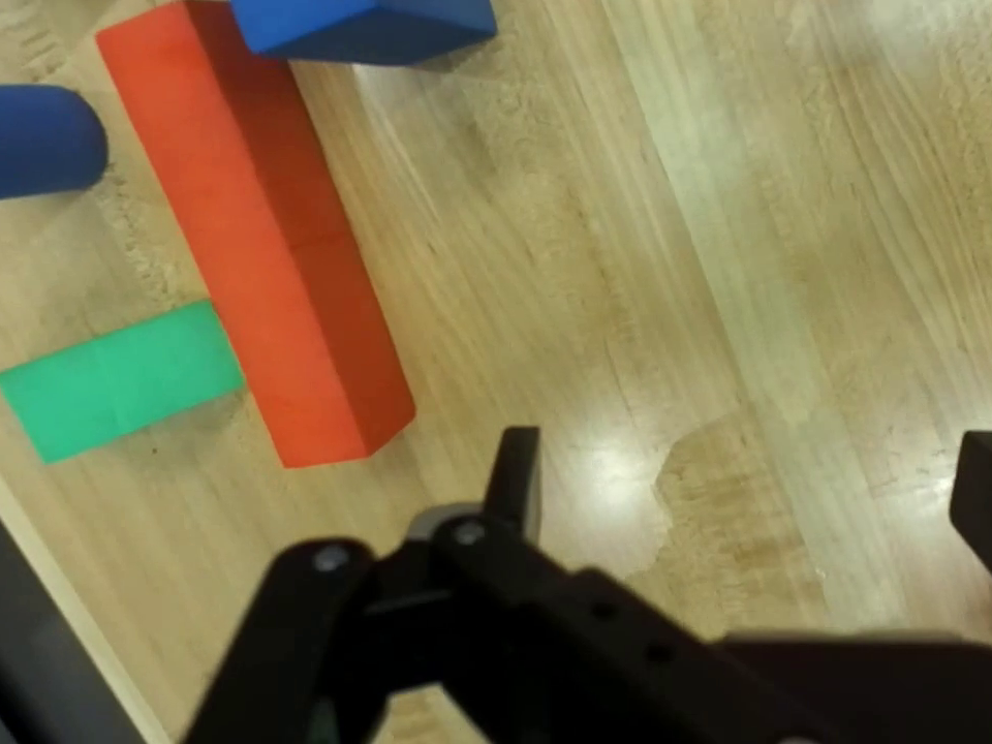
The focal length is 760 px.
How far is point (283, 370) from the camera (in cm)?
25.7
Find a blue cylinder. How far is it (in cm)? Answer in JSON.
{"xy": [19, 142], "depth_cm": 25.2}
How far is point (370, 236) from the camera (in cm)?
27.6
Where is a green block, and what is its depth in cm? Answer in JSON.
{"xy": [124, 376], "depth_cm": 27.7}
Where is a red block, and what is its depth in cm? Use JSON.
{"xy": [256, 239], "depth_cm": 24.2}
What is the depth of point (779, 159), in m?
0.236
